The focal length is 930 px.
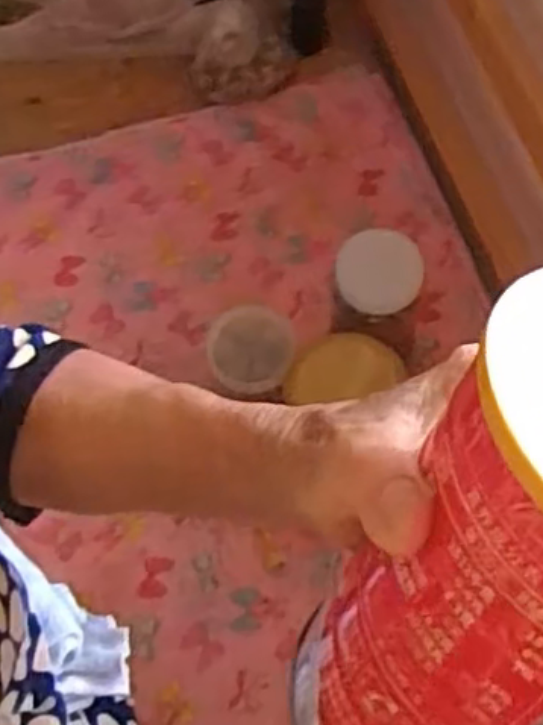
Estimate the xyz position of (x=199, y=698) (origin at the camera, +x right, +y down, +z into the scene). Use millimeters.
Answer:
(-54, 265, 786)

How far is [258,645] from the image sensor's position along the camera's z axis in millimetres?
797

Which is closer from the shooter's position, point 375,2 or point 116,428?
point 116,428

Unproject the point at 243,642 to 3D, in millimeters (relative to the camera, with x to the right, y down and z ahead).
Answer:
(-20, 228, 801)

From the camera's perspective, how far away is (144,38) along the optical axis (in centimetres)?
102.6

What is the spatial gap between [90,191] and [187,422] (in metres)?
0.681

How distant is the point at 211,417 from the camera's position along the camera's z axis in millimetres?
347

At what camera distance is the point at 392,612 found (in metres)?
0.247

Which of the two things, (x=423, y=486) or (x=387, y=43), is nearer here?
(x=423, y=486)

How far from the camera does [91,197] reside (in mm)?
980

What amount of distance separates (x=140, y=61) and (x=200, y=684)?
65.9 cm

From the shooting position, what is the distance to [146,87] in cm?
106.0

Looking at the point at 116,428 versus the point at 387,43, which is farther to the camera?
the point at 387,43

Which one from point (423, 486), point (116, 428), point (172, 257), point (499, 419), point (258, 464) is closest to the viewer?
point (499, 419)

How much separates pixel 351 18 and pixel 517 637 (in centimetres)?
89.4

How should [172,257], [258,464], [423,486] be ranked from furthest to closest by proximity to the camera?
[172,257]
[258,464]
[423,486]

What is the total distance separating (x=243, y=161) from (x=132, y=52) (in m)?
0.190

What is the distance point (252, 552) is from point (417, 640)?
0.595 m

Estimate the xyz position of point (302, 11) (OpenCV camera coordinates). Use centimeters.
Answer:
(3.5, -39.4, 101.5)

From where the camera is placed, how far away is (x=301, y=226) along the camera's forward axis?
3.134 ft

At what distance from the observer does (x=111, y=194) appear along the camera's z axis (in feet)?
3.223

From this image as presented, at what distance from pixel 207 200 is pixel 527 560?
809 millimetres

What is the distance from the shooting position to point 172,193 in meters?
0.979
